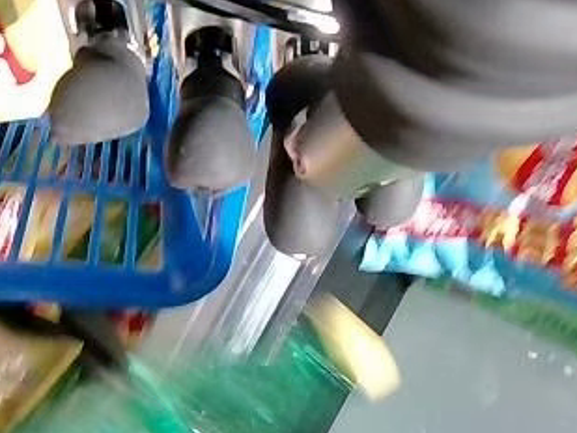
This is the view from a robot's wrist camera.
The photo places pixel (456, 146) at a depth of 0.07 m.
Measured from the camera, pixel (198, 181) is 0.12 m away.
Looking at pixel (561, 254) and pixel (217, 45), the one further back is pixel (561, 254).
